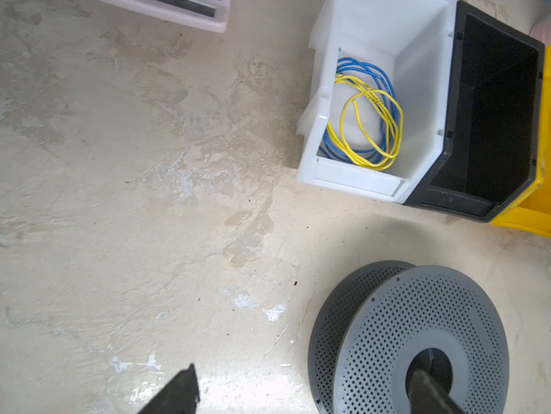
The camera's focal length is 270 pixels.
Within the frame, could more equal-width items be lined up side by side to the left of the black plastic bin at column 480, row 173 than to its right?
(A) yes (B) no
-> A
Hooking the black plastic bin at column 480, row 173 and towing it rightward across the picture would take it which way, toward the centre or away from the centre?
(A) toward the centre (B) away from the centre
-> B
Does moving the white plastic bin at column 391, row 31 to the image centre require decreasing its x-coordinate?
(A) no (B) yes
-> B
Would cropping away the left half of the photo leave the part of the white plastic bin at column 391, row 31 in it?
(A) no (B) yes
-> B
